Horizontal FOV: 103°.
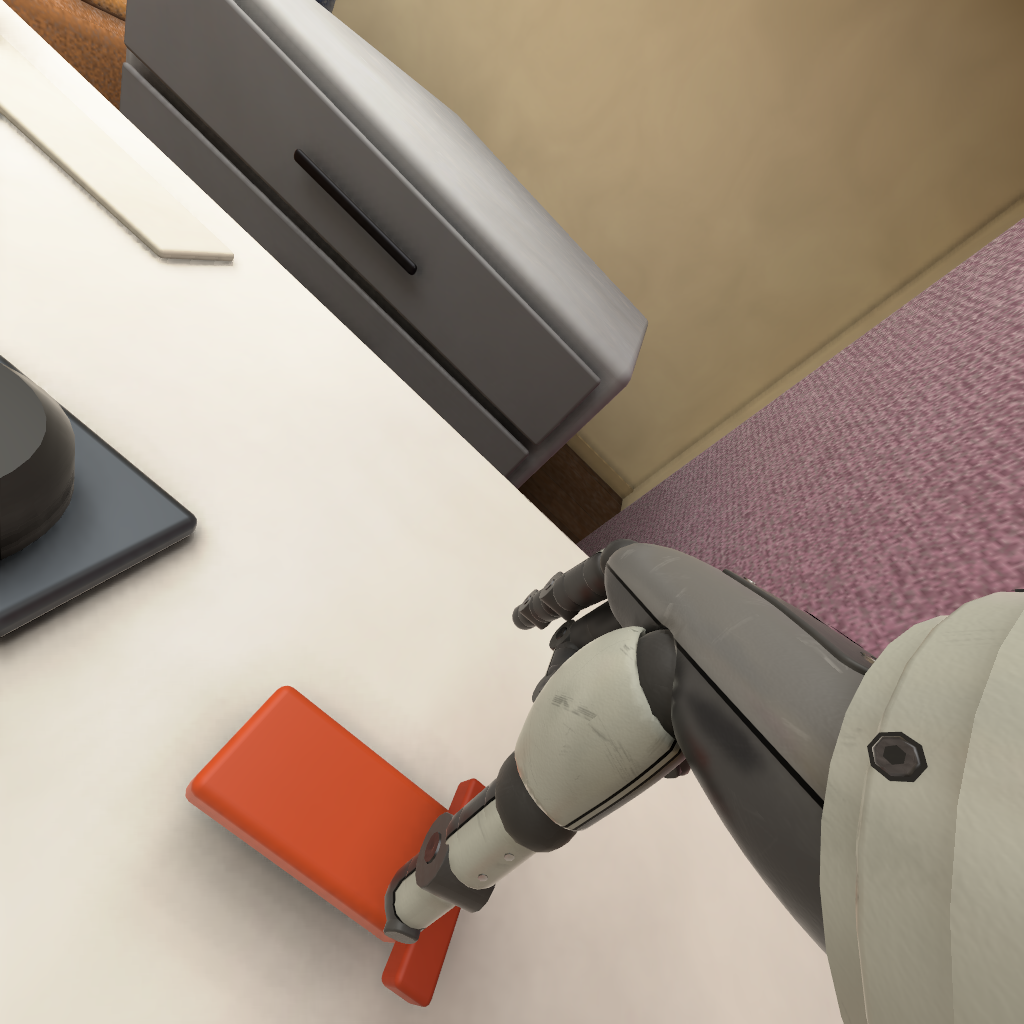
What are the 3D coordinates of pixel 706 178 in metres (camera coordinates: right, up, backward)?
(0.889, 1.524, -1.834)

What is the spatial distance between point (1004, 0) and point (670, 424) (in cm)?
177.1

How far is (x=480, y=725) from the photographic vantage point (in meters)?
0.234

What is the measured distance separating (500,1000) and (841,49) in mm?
2729

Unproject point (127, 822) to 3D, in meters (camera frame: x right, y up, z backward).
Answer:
(-0.128, -0.103, -0.133)

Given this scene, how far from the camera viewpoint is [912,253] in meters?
1.745

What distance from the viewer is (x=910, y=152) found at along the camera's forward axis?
5.291 feet

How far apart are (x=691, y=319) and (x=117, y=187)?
7.649ft

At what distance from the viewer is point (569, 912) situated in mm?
205

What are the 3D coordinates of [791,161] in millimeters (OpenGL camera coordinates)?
(1202, 1507, -1726)

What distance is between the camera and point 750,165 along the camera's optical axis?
177.0 centimetres

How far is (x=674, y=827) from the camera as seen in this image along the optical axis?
0.282 metres

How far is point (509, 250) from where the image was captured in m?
0.679

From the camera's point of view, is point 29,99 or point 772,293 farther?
point 772,293

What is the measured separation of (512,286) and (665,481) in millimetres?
983

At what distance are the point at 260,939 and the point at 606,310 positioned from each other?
109.2cm

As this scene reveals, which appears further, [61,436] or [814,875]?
[61,436]

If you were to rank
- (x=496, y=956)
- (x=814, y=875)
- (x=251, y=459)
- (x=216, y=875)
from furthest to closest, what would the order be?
(x=251, y=459)
(x=496, y=956)
(x=216, y=875)
(x=814, y=875)

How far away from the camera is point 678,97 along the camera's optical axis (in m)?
1.739

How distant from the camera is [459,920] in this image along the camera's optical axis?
175 mm

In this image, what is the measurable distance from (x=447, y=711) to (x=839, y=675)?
0.694 ft

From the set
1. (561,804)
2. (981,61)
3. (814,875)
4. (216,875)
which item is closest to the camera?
(814,875)

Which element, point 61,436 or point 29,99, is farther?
point 29,99
